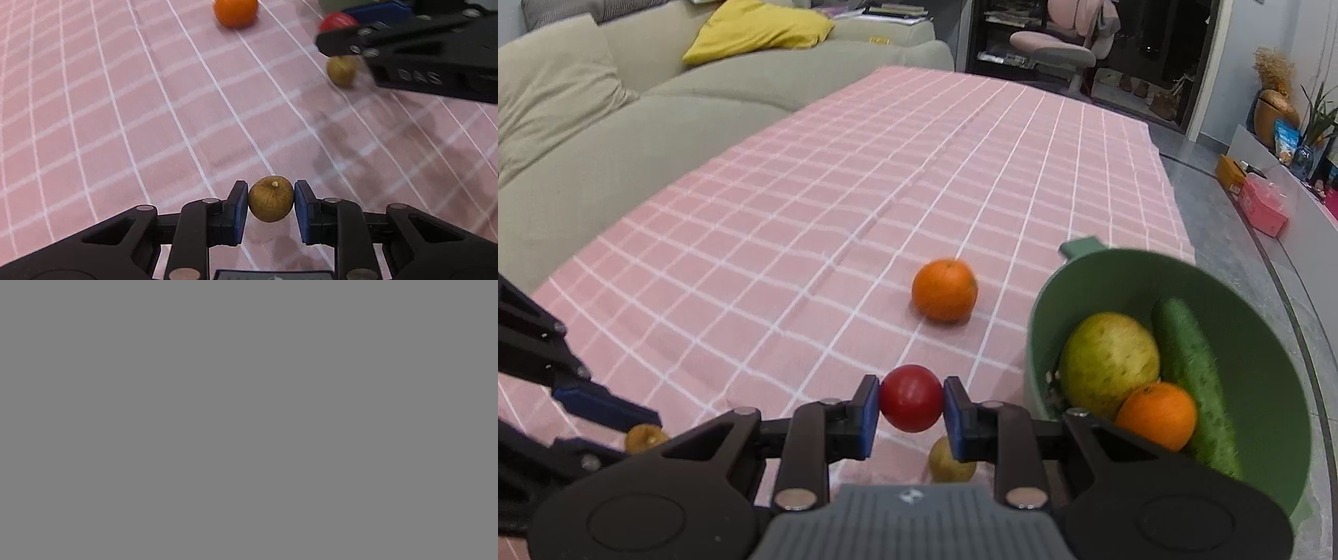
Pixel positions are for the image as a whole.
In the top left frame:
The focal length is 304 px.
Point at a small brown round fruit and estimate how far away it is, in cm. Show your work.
Pixel: (271, 199)
Edge pixels: (270, 176), (270, 222)
Apparent size = 222 − 176 = 46 px
Actual size ≈ 2.2 cm
Distance = focal length × actual size ÷ apparent size = 304 × 2.2 ÷ 46 = 14.5 cm
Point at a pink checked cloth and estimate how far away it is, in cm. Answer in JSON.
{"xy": [111, 48], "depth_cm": 27.9}
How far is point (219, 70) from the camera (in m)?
0.273
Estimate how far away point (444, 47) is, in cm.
10.9
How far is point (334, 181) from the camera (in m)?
0.227
